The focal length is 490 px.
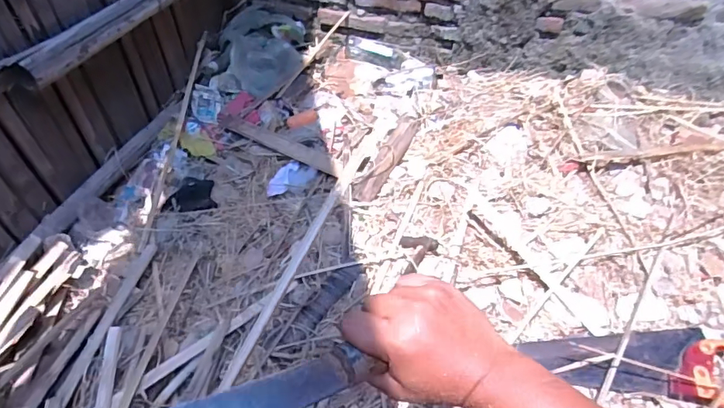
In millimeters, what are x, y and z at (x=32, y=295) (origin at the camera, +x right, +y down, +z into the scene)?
(-567, 157, 837)

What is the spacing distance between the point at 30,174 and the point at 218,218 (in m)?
0.359

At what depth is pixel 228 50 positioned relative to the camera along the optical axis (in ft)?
4.423

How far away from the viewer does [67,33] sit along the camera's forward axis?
935 millimetres

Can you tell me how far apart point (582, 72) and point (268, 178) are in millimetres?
922

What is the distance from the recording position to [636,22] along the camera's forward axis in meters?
1.277

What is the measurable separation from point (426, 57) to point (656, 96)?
638 millimetres

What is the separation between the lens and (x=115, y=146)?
1.125 metres

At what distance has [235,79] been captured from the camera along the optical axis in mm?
1345

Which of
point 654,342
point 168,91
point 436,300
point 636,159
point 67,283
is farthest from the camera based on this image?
point 168,91

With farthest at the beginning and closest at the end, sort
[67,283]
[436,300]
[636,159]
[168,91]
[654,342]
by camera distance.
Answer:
[168,91]
[636,159]
[67,283]
[654,342]
[436,300]

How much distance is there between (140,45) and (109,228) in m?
0.457

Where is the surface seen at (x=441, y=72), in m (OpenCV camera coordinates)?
(0.234, -0.387, 1.432)

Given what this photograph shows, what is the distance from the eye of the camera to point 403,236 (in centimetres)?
98.8

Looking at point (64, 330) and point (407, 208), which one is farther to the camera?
point (407, 208)

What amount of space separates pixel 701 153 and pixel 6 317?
143.1 centimetres

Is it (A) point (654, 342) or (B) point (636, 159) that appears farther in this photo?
(B) point (636, 159)

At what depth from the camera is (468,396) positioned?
0.356 meters

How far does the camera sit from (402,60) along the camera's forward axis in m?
1.448

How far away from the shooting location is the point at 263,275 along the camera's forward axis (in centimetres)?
93.0

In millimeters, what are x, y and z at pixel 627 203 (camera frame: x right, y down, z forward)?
(565, -1, 1034)

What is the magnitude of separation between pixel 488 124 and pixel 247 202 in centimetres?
62.4

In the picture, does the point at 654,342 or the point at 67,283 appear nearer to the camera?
the point at 654,342
